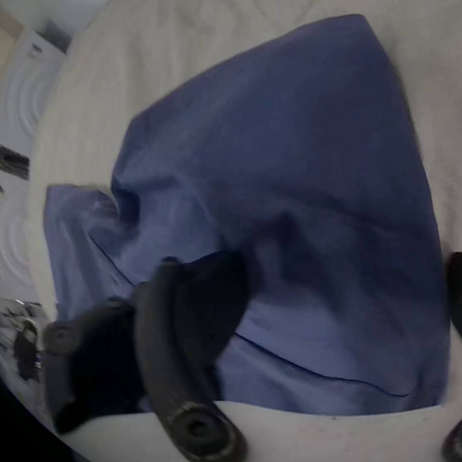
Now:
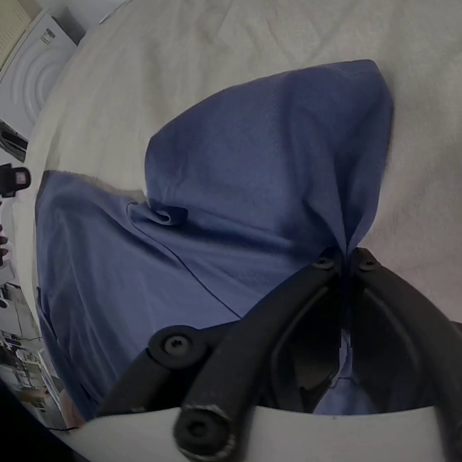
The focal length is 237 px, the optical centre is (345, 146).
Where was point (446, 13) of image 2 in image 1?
out of view
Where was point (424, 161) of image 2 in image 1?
[447, 136]
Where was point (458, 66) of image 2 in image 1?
out of view
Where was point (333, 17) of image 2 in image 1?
out of view
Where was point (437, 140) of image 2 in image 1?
[460, 111]
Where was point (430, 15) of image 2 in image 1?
out of view
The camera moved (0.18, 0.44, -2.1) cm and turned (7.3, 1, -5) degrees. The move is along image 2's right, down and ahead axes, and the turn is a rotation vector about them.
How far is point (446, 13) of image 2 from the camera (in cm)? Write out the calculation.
In image 1: out of view, so can't triangulate
Depth by eye ≈ 17.0 cm
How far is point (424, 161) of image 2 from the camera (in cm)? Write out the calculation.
In image 1: (447, 136)
Lens distortion: too large to triangulate
Depth by eye ≈ 12.0 cm
